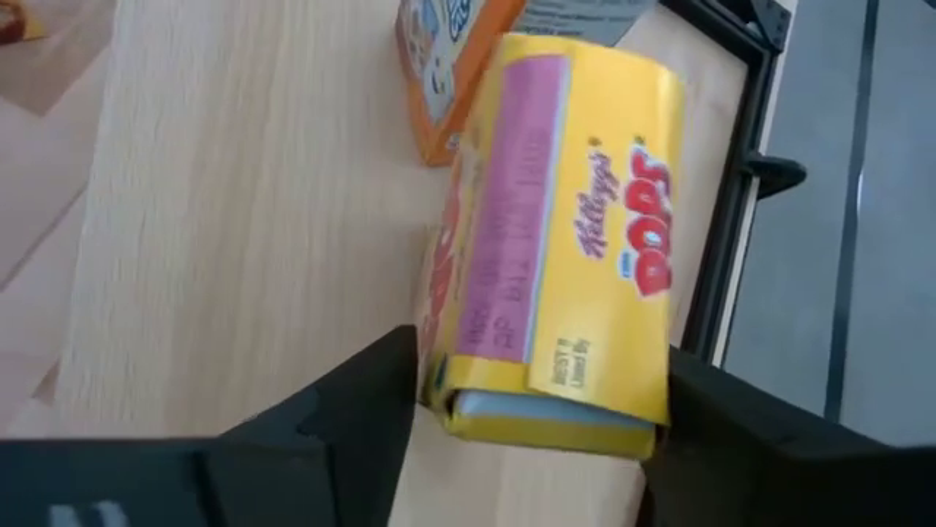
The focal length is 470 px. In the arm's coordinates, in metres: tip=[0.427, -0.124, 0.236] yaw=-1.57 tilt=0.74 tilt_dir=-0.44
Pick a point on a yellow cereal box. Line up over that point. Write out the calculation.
Yellow cereal box: at (544, 343)
Going straight down, the gripper lands at: (518, 346)
Gap right in the picture ≈ -0.011 m, ignoring height (the point only appears right of the landing spot because of the viewpoint)
Gap up in the picture ≈ -0.004 m
Picture right, in the arm's axes = (cos(yaw), sin(yaw)) = (cos(-1.57), sin(-1.57)) = (0.001, -1.000)
Picture up, in the arm's axes = (-sin(yaw), cos(yaw)) = (1.000, 0.001)
Move = gap right × picture right + gap up × picture up = -0.011 × (0.001, -1.000) + (-0.004) × (1.000, 0.001) = (-0.004, 0.011) m
Goal = tip + move = (0.427, -0.124) + (-0.004, 0.011) = (0.423, -0.113) m
Length of the move = √((-0.004)² + 0.011²) = 0.012 m
Lined up before the move (within 0.02 m)? 0.012 < 0.02, so yes
